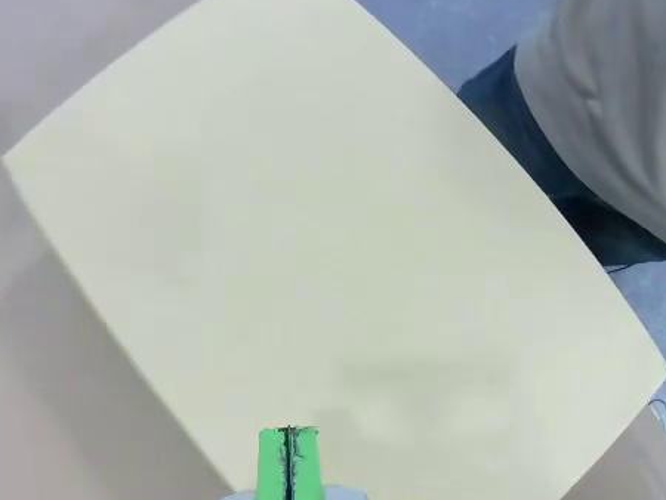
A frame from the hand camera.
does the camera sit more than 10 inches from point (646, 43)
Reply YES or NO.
YES.
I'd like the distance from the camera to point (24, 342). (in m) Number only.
0.395
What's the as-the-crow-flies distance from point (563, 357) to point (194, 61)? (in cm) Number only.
24.3
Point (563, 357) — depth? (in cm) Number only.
23.0
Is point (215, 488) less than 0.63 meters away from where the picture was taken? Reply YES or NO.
YES.
